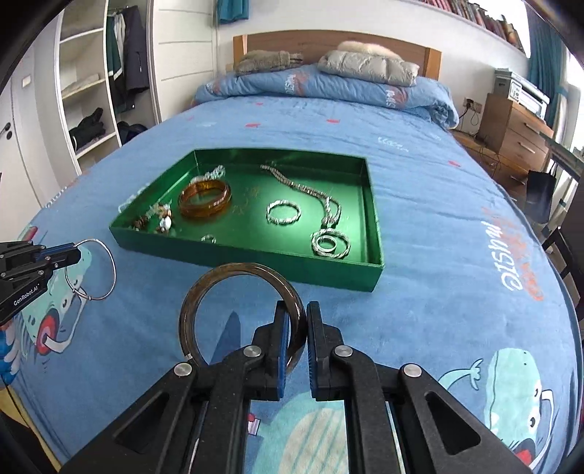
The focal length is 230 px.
The camera sees point (289, 399) at a depth of 13.0 cm.
The camera sees point (325, 265) at a depth of 17.6 cm.
The camera sees point (160, 373) at a depth of 13.4 cm.
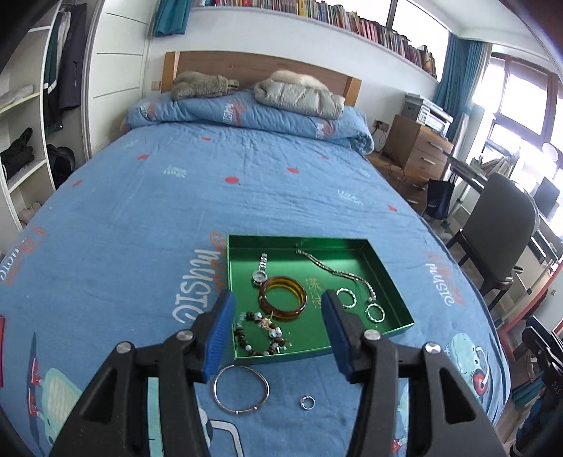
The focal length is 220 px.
The camera sees the green tray @ (387, 278) at a depth of 38.1 cm.
The camera sees point (436, 157) at a depth of 143.8 cm.
The camera sees the watch @ (261, 271) at a depth of 35.8 cm.
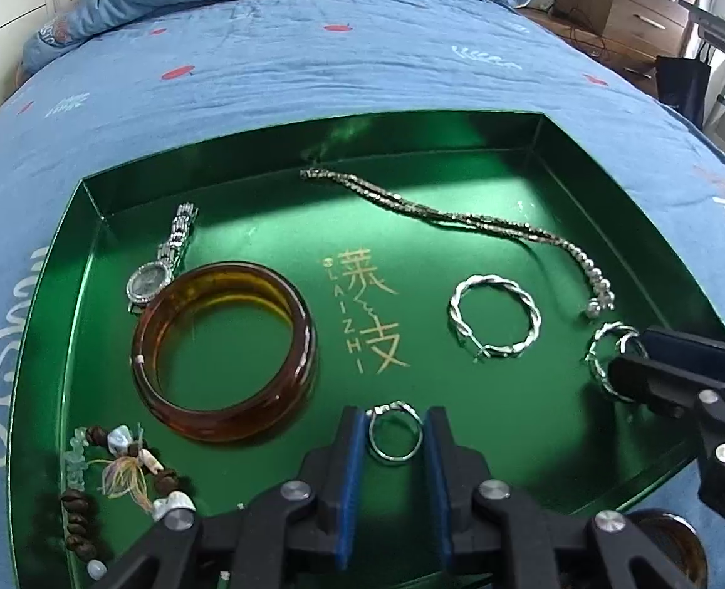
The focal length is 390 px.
The camera sees the blue bedspread @ (401, 57) at a depth of 38.8 cm.
The camera sees point (75, 344) at a depth of 14.5 cm.
The camera sees point (180, 122) at a depth of 27.8 cm.
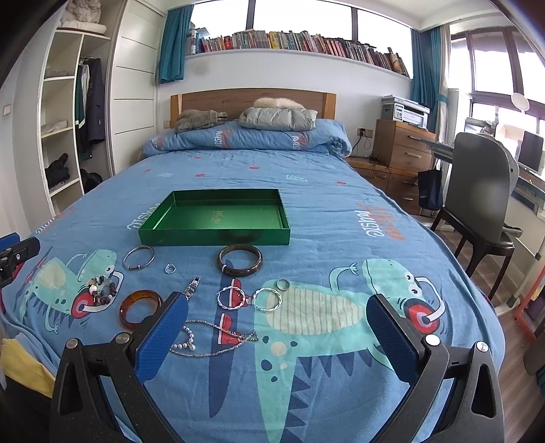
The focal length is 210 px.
The camera sees the empty green tray @ (215, 237) at a depth of 37.1 cm.
The camera sees the watch @ (191, 286) at a depth of 28.9 cm.
The camera sees point (291, 280) at a depth of 31.7 cm.
